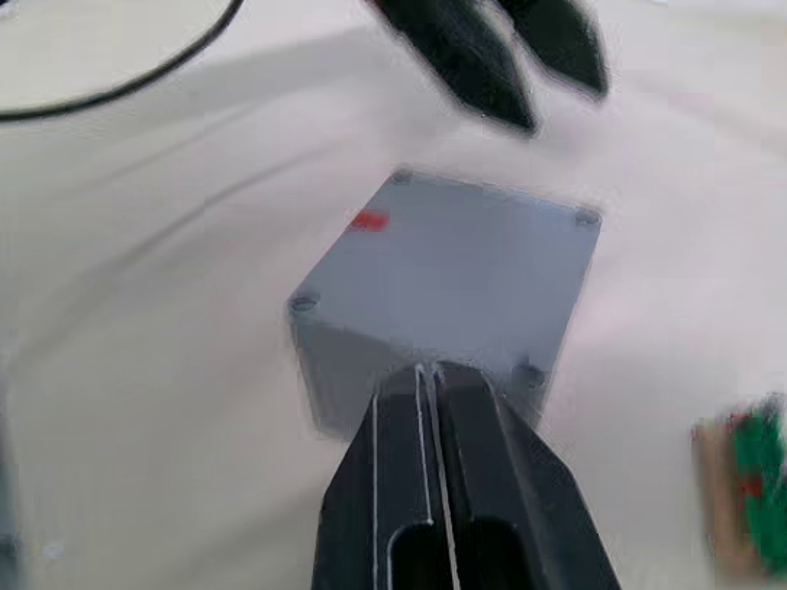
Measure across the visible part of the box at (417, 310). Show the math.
Real size ≈ 6.3 cm
Edge pixels: (302, 282), (559, 345)
Size in the image = √((559 − 302)² + (345 − 282)²) = 265 px
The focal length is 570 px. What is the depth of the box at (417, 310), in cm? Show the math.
Depth = focal length × real size / size in the image = 570 × 6.3 / 265 = 13.6 cm
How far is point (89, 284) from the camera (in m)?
0.220
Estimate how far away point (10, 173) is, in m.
0.269
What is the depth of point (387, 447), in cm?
7.3
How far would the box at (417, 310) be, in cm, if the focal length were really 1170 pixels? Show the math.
Depth = focal length × real size / size in the image = 1170 × 6.3 / 265 = 27.8 cm
